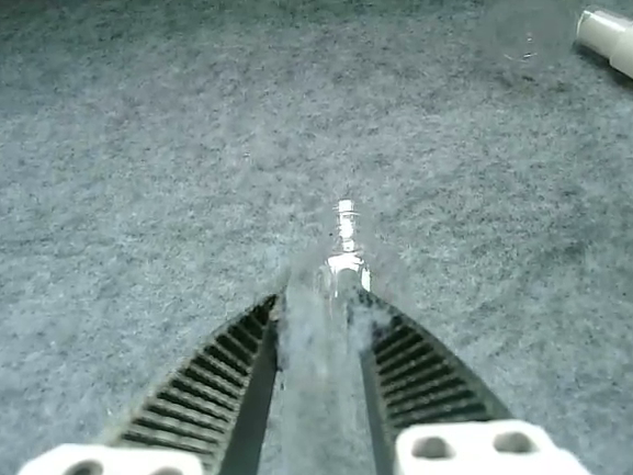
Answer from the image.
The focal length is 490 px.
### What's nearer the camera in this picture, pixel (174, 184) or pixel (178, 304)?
Pixel (178, 304)

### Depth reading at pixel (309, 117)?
239 millimeters

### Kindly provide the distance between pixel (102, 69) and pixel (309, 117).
127 millimeters

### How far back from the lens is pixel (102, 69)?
276 millimeters

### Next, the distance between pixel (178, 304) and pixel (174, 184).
60 millimeters

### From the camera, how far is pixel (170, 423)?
88 millimeters

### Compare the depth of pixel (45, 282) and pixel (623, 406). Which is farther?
Pixel (45, 282)

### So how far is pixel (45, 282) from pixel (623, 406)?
220 millimeters

